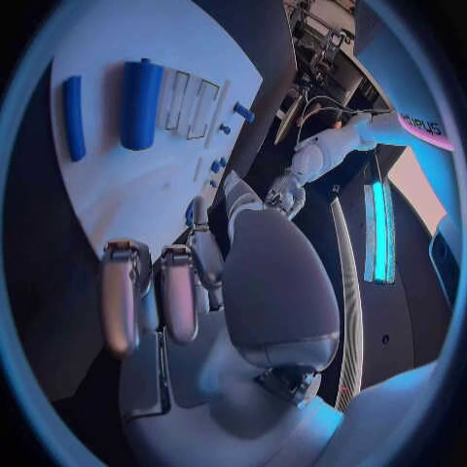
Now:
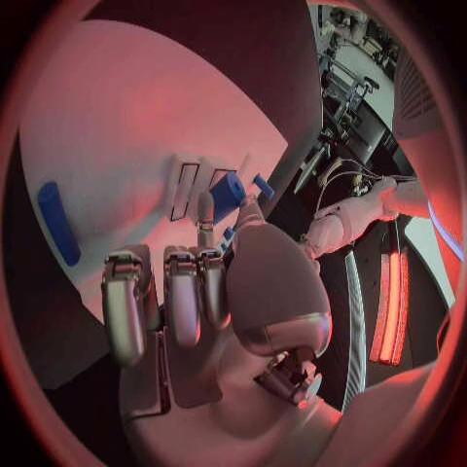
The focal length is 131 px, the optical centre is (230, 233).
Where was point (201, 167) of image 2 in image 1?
[191, 78]
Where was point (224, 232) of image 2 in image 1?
[212, 163]
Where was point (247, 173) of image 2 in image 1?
[228, 101]
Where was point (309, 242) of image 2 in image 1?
[293, 173]
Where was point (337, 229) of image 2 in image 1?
[317, 158]
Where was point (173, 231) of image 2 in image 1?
[166, 150]
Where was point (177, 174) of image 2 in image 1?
[172, 79]
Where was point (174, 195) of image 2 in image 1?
[169, 101]
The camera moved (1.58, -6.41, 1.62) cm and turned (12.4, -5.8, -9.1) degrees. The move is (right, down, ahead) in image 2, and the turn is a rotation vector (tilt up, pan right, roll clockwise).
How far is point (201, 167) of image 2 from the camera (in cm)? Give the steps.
Match in image 1: (191, 78)
Lens distortion: too large to triangulate
Depth by eye ~ 11.2 cm
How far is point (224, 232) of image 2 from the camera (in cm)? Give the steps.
Match in image 1: (212, 163)
Lens distortion: too large to triangulate
Depth by eye ~ 29.7 cm
